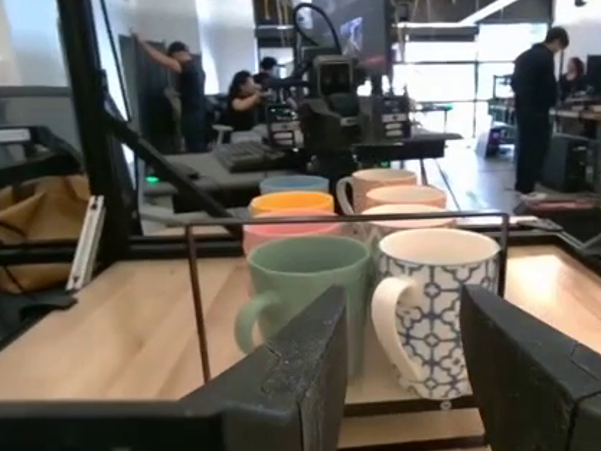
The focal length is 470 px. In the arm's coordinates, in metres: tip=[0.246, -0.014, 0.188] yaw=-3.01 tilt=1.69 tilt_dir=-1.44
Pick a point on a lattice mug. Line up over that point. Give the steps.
Lattice mug: at (437, 306)
Spot straight below the gripper: below the picture
Offset right in the picture ≈ 0.038 m
Offset up in the picture ≈ 0.183 m
Picture right, in the arm's axes = (cos(yaw), sin(yaw)) = (cos(-3.01), sin(-3.01)) = (-0.991, -0.131)
Picture up, in the arm's axes = (-sin(yaw), cos(yaw)) = (0.131, -0.991)
Move = offset right · picture right + offset up · picture up = 0.038 · (-0.991, -0.131) + 0.183 · (0.131, -0.991) = (-0.014, -0.186) m
New position = tip + move = (0.246, -0.014) + (-0.014, -0.186) = (0.232, -0.200) m
Length of the move = √((-0.014)² + (-0.186)²) = 0.187 m
Lined up before the move (within 0.02 m)? 0.187 ≥ 0.02, so no
